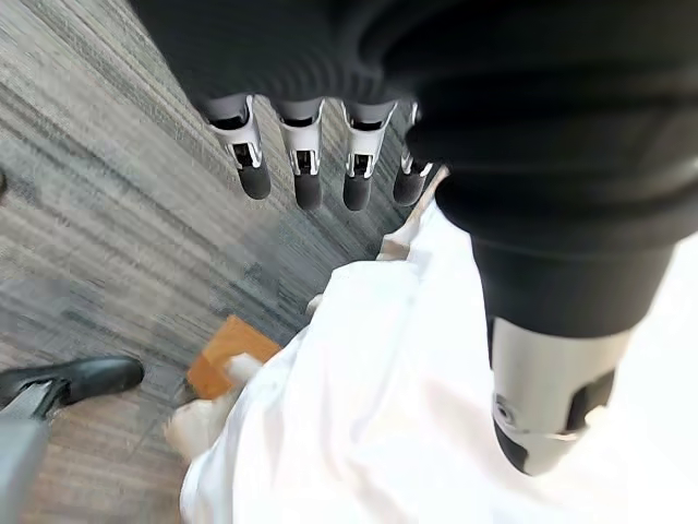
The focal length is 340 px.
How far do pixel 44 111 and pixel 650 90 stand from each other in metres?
0.67

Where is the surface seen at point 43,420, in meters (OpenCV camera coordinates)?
(-0.370, 0.164, 0.401)

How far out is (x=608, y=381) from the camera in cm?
6.7

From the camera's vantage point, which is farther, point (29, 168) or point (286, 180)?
point (286, 180)

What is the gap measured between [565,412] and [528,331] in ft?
0.07

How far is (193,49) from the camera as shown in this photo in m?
0.07

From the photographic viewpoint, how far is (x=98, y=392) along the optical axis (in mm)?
532

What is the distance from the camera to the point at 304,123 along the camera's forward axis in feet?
0.48

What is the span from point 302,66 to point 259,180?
10.7 centimetres

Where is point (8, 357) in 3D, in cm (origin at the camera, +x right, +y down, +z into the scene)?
(-50.7, 11.0, 49.3)

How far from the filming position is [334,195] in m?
0.74

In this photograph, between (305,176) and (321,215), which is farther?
(321,215)

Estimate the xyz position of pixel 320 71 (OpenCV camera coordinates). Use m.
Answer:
(-0.007, -0.041, 0.066)

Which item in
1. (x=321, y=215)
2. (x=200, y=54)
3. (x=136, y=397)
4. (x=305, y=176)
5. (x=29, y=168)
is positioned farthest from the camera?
(x=321, y=215)

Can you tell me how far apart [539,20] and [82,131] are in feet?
2.11

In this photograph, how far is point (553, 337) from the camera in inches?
2.47

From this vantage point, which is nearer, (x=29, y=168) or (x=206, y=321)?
(x=29, y=168)

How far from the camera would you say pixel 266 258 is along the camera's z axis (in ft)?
2.23

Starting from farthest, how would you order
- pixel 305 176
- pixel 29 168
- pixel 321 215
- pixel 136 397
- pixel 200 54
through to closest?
pixel 321 215 > pixel 136 397 > pixel 29 168 > pixel 305 176 > pixel 200 54

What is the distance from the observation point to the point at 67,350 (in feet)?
1.74

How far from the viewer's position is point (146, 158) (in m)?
0.54

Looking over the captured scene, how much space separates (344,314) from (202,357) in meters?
0.43

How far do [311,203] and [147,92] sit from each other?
0.51m
